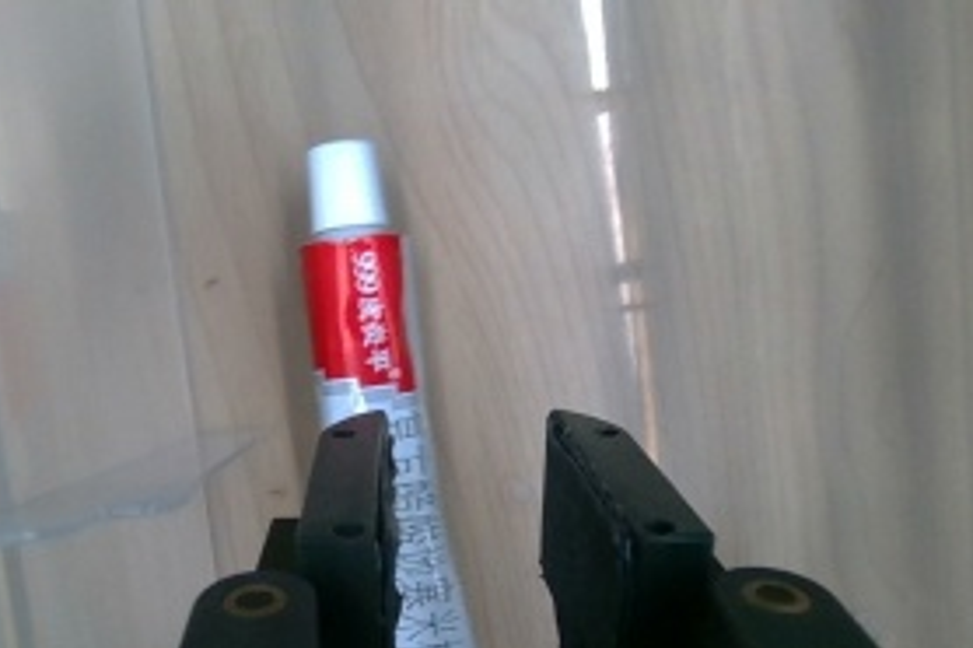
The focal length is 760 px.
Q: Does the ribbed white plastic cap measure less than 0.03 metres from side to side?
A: yes
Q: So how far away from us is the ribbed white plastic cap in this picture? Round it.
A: 0.14 metres
